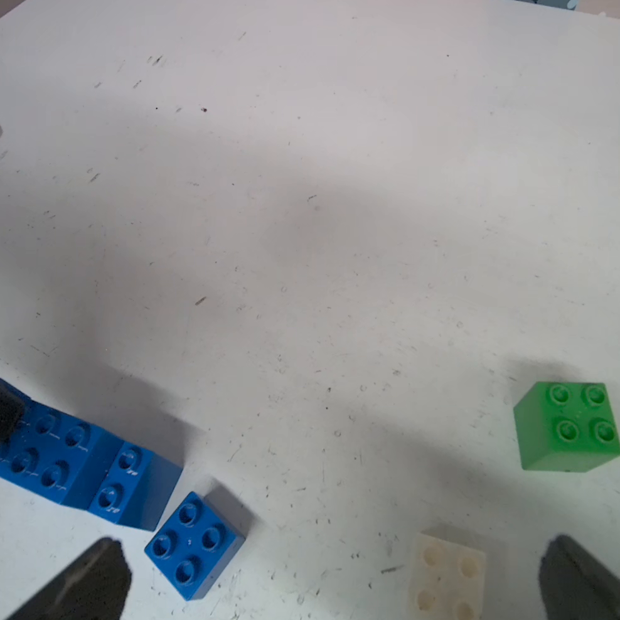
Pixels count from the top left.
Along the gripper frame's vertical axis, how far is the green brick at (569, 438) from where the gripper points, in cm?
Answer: 4.4 cm down
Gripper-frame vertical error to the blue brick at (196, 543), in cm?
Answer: 8.9 cm down
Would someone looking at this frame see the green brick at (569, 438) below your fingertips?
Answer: Nope
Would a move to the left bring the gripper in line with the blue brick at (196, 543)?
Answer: Yep
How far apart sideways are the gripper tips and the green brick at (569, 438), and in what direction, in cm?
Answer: 10.5 cm to the right
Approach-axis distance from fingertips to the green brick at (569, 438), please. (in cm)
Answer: 8.7 cm
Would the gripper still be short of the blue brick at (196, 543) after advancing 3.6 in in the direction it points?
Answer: Nope
